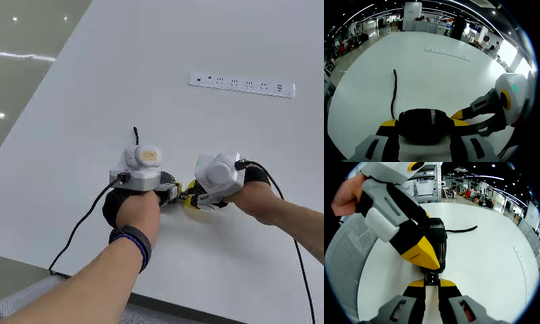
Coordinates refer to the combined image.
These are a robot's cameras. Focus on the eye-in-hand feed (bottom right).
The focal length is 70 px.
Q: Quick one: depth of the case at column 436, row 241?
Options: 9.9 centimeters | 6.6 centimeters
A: 9.9 centimeters
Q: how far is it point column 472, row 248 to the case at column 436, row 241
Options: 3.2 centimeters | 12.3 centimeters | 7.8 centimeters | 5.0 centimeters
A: 12.3 centimeters
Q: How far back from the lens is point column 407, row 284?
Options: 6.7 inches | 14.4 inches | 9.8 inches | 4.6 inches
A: 4.6 inches
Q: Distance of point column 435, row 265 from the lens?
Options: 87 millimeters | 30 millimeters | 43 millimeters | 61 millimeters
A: 87 millimeters
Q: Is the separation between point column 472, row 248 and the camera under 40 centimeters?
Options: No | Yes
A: Yes
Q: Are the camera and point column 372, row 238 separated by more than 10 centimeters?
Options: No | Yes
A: Yes
